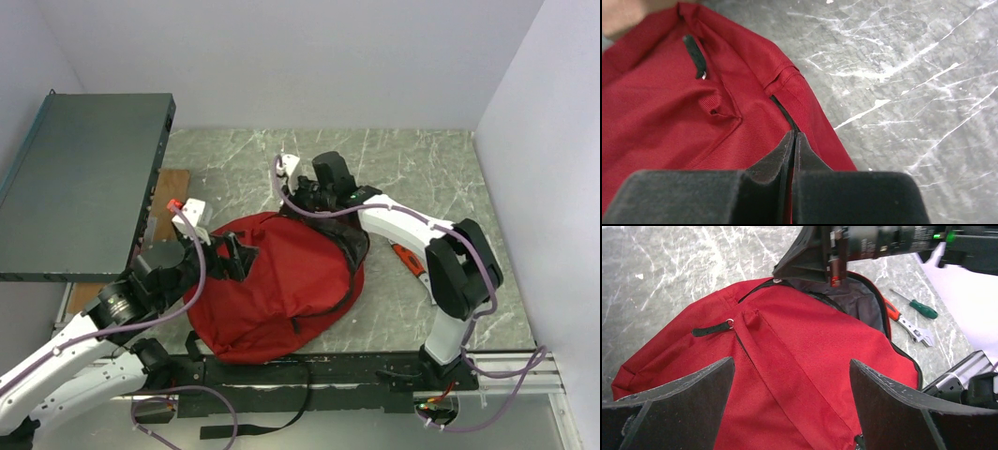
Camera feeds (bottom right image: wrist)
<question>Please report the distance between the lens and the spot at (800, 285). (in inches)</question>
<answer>~14.3 in.</answer>
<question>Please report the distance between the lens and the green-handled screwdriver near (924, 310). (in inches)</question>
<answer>~22.8 in.</answer>
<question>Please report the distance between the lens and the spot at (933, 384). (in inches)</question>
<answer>~20.2 in.</answer>
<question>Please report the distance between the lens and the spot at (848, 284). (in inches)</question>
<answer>~15.2 in.</answer>
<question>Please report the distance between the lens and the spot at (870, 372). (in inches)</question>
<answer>~4.4 in.</answer>
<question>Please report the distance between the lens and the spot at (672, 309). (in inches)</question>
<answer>~14.1 in.</answer>
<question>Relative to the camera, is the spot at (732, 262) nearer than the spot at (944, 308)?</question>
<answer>Yes.</answer>
